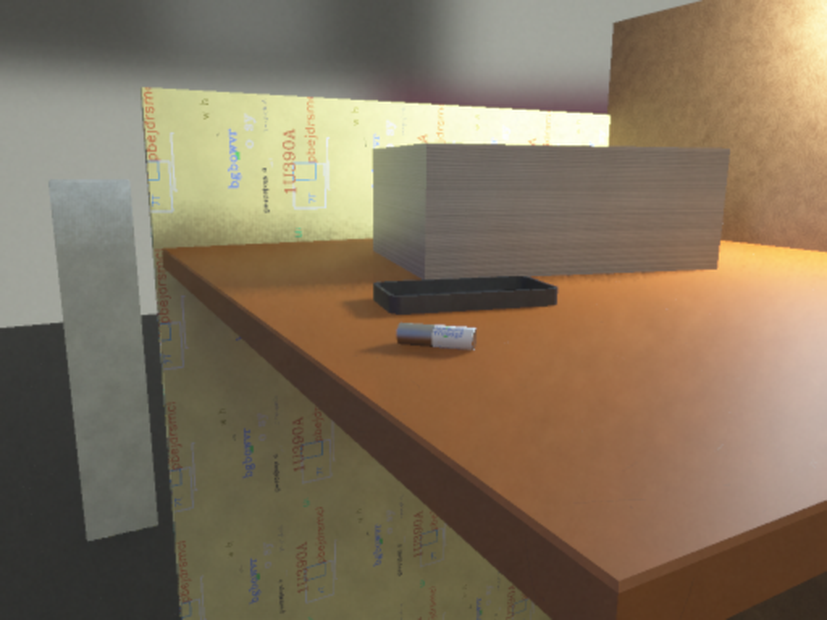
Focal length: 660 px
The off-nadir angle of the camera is 78°.
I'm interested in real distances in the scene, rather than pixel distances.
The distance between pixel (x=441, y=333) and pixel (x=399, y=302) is 4.1 inches.
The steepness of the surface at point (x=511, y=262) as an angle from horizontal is 90°.
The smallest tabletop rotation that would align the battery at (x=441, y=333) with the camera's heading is 74°.
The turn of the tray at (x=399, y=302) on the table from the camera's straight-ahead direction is 73°.
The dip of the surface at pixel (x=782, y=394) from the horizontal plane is 0°.
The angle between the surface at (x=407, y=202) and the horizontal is 90°.
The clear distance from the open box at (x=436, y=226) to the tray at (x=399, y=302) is 2.9 inches.
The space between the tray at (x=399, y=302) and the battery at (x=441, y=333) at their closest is 3.2 inches.
